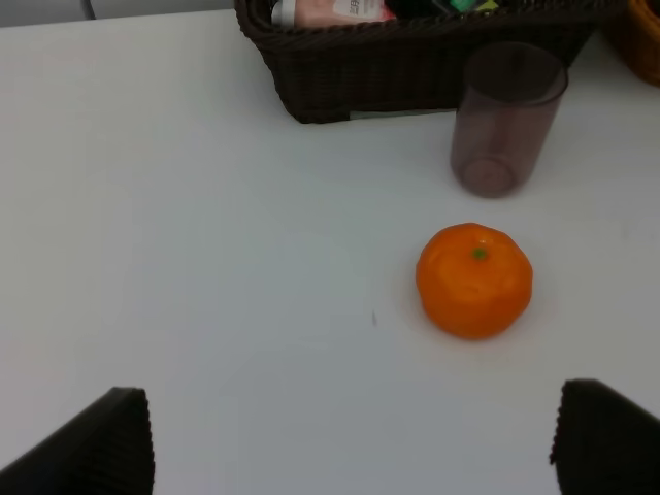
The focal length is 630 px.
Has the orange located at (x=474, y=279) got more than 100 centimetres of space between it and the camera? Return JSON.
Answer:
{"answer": false}
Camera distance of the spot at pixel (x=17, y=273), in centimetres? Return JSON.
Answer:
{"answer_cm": 46.2}
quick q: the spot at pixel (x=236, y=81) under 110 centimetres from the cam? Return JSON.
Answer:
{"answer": true}
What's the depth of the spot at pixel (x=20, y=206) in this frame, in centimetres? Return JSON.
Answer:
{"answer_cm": 49.9}
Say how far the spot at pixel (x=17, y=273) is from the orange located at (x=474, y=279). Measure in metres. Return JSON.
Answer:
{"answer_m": 0.326}
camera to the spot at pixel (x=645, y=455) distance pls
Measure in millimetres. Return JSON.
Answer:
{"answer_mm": 91}
